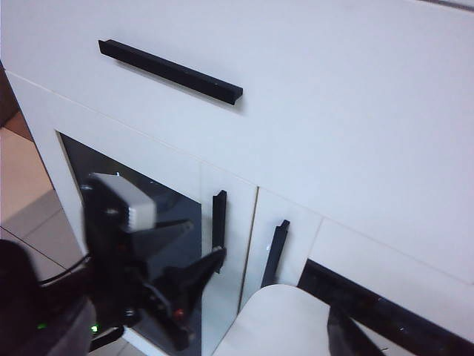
How far is the drawer handle @ (226,92) from my fingertips? A rough figure will do. Approximately 20 cm.
